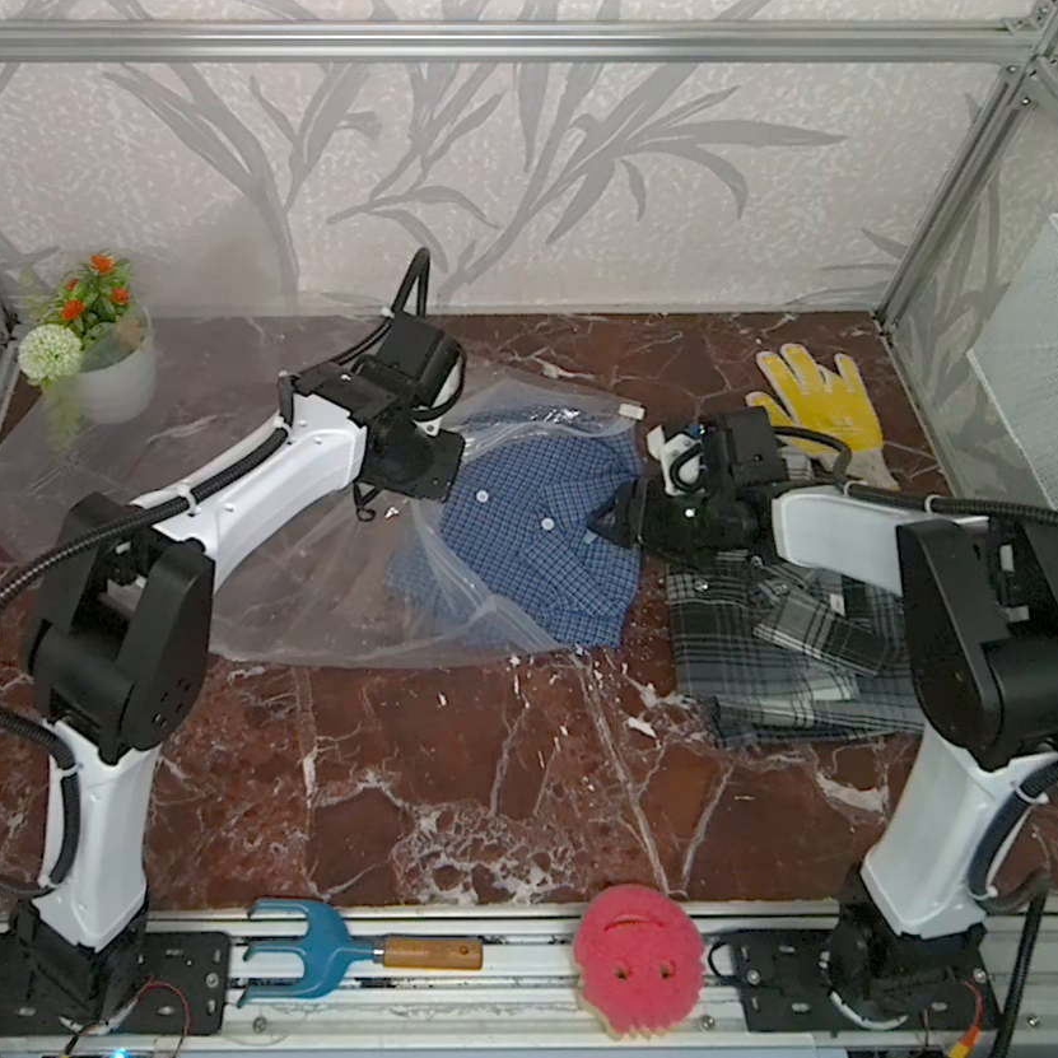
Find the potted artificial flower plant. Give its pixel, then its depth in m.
(94, 358), 1.007 m
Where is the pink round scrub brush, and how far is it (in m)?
(639, 952), 0.733 m
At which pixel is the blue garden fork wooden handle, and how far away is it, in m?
(332, 954), 0.745 m
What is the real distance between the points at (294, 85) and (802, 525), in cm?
68.4
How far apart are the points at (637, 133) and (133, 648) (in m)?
0.818
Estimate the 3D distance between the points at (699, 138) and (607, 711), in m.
0.641
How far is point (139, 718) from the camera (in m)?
0.516
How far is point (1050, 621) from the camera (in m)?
0.538
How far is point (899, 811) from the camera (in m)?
0.628
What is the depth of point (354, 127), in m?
1.065
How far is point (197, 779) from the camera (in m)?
0.857
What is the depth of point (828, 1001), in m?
0.738
